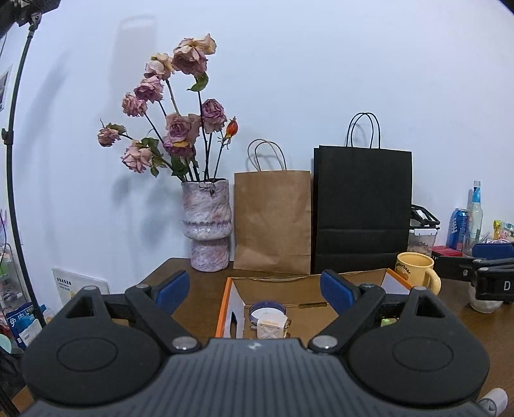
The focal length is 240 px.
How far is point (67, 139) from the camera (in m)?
0.725
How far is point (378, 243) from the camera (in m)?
0.537
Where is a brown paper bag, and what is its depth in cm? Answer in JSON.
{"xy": [272, 201], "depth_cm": 60.8}
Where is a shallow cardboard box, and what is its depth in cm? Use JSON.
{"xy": [309, 313], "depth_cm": 41.3}
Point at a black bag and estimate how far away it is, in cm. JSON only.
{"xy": [361, 187], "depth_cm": 52.7}
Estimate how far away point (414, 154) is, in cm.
59.0
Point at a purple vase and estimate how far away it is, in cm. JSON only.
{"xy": [208, 213], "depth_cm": 57.1}
